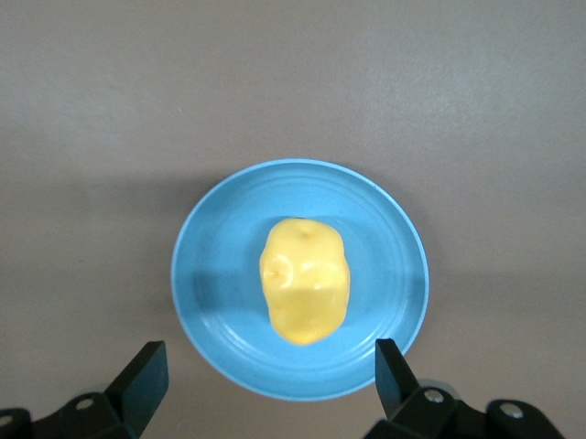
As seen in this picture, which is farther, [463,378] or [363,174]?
[463,378]

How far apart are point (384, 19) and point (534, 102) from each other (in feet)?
0.405

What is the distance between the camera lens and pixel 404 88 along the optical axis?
25.8 centimetres

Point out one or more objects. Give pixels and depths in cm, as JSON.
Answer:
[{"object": "plate", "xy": [211, 265], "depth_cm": 29.0}, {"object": "potato", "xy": [304, 279], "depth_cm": 23.6}]

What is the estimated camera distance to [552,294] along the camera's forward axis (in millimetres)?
279

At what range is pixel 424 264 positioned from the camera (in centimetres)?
25.7

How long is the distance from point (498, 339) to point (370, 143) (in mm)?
194

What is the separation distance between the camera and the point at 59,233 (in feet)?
1.006

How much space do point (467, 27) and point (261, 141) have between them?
0.549ft

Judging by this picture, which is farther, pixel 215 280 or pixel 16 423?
pixel 215 280

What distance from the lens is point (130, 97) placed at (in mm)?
277

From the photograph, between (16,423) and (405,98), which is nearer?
(16,423)

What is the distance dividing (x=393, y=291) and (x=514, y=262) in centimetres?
9.8

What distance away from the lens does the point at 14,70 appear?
0.281m

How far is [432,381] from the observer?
0.304 meters

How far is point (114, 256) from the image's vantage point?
0.306 meters

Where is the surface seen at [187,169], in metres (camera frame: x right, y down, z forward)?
(-0.087, -0.041, 0.285)

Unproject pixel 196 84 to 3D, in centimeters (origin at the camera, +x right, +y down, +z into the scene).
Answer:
(-7.6, -10.5, 27.1)
